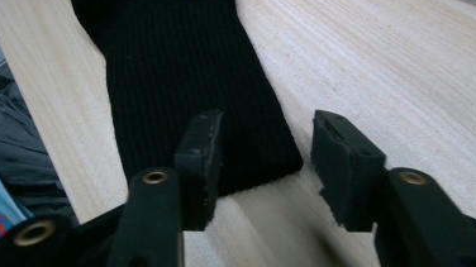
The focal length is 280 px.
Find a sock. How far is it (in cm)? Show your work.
Location: (156, 13)
Endpoints: (109, 92), (253, 47)
Size in pixels = sqrt((253 - 109)**2 + (92 - 47)**2) = 151 px
Actual size ~ 7.4 cm
Distance = focal length * actual size / size in pixels = 280 * 7.4 / 151 = 13.7 cm
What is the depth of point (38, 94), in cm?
15.2
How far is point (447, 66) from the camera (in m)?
0.115
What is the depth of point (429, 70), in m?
0.116
